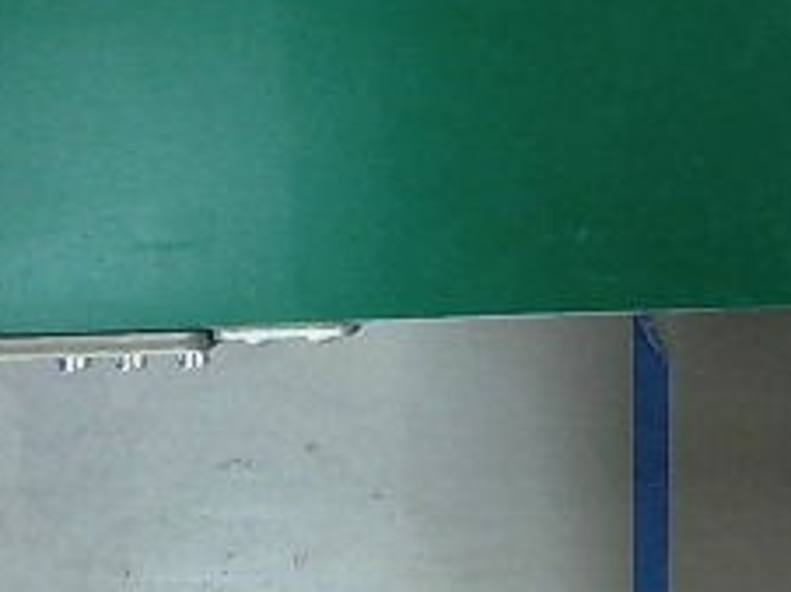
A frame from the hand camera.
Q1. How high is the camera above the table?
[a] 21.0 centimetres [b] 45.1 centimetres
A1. b

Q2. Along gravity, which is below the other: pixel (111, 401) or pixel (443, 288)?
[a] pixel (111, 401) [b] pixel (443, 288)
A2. a

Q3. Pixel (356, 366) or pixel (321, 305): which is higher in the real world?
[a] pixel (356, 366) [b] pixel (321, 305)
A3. b

